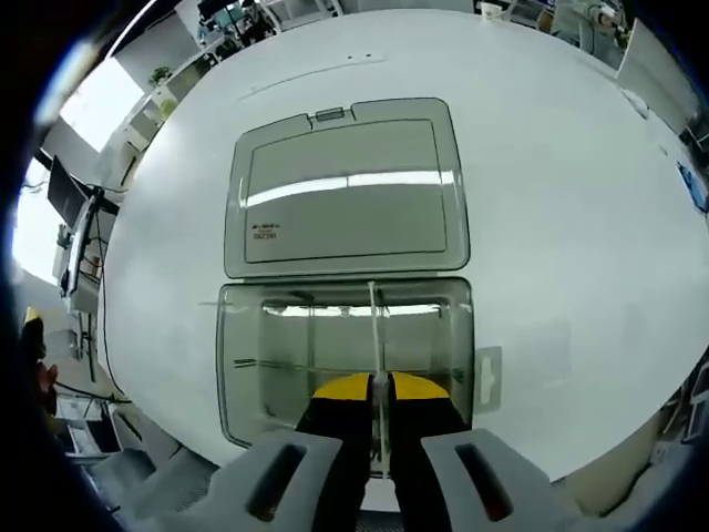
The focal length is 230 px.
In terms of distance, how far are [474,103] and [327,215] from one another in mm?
243

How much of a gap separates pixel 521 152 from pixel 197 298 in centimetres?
37.8

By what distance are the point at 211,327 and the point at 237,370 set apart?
74 millimetres

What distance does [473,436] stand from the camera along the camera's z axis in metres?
0.055

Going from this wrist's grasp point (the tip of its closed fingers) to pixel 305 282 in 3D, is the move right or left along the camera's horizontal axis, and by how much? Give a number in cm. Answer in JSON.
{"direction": "left", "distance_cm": 5.3}

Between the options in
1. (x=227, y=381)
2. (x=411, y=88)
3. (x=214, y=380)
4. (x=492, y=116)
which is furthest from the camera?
(x=411, y=88)

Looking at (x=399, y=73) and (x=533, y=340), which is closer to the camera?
(x=533, y=340)

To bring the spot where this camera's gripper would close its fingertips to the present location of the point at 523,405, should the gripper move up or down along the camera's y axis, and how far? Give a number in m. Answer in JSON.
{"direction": "down", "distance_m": 0.048}

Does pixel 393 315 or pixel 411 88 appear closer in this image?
pixel 393 315

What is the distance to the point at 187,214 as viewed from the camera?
0.239 meters

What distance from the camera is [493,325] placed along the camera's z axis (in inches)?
5.95

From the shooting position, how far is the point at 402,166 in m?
0.135

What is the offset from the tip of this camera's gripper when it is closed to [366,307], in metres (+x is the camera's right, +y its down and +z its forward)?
(-0.016, -0.028, 0.041)

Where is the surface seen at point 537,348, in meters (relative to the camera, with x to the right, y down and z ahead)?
(0.127, 0.060, 0.139)

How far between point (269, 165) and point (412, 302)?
0.145m

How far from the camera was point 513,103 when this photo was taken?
0.689ft

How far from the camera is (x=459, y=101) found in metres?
0.219

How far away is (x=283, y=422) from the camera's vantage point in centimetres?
15.2

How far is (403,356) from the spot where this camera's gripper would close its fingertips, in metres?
0.029

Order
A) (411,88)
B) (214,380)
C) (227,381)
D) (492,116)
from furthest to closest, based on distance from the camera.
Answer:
(411,88)
(492,116)
(214,380)
(227,381)

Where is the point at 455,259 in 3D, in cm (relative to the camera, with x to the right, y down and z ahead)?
(4.8, -0.6, 12.8)

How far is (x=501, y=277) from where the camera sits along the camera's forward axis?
0.523 ft

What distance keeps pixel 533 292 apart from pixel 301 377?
19.2cm

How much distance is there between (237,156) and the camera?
0.149 m

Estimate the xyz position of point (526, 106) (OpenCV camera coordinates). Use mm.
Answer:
(211, -223, 206)

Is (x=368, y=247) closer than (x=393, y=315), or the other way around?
(x=368, y=247)

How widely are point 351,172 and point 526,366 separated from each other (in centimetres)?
18.8
